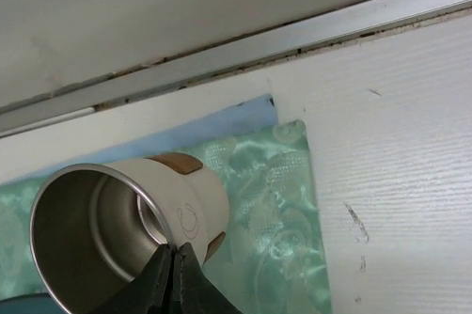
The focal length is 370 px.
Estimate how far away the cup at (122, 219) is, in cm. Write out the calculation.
Physical span: about 11.2 cm
Edge pixels: (34, 259), (218, 178)
Span in pixels = sqrt((218 - 34)^2 + (259 - 178)^2) = 201 px
Distance = focal length * physical span / span in pixels = 370 * 11.2 / 201 = 20.6 cm
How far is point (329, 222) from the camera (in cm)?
24.5
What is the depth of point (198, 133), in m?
0.287
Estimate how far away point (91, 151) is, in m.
0.345
